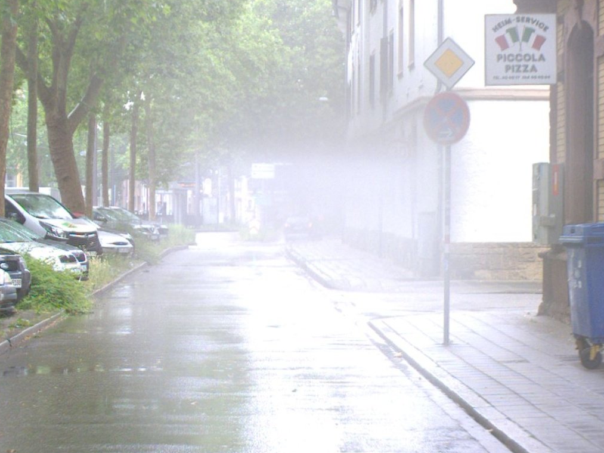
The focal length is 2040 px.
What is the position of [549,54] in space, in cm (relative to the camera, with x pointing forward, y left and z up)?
(2587, -311, 216)

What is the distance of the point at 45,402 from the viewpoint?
1643 centimetres

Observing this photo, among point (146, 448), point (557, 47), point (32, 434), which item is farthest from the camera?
point (557, 47)

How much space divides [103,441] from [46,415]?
1572 mm

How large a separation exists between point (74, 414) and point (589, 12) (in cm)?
1209

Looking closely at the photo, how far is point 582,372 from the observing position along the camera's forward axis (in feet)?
60.8

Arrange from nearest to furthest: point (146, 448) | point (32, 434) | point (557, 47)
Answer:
point (146, 448) < point (32, 434) < point (557, 47)

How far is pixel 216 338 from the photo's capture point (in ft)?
74.2

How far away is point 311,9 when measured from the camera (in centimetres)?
2232

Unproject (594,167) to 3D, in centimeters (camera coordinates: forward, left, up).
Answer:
(2556, -364, 73)

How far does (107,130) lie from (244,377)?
4819 centimetres

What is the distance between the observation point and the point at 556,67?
25840 mm

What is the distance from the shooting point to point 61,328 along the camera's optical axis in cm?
2697

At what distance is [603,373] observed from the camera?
61.3 ft

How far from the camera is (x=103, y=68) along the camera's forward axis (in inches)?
2469

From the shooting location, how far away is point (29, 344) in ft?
75.6

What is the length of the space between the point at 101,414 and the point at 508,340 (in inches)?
319

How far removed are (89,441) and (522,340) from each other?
10162 mm

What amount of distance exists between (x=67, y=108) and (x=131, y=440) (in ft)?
159

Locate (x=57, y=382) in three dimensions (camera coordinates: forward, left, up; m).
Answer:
(18.15, 2.18, -1.38)

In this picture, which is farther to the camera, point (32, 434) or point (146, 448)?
point (32, 434)

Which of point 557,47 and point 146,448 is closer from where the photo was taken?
point 146,448
